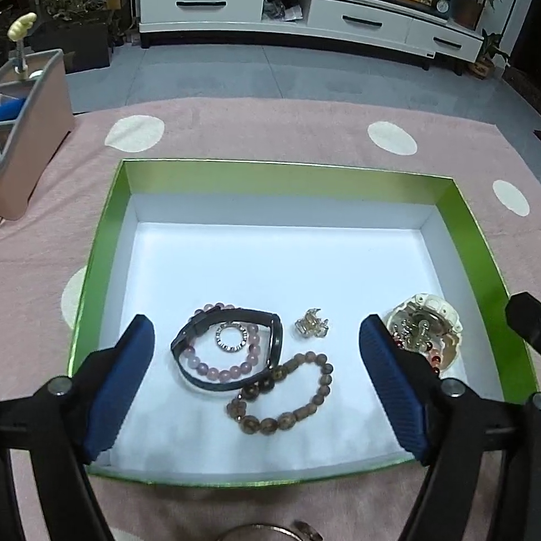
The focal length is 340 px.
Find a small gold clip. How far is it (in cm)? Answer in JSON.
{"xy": [311, 324], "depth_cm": 22.9}
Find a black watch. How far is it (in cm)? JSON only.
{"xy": [275, 338], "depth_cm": 21.0}
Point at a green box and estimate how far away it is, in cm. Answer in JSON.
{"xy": [100, 261], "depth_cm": 19.1}
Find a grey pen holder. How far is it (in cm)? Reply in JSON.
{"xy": [34, 122], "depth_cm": 27.5}
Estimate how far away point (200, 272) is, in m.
0.262
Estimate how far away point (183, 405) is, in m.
0.197
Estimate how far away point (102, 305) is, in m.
0.191
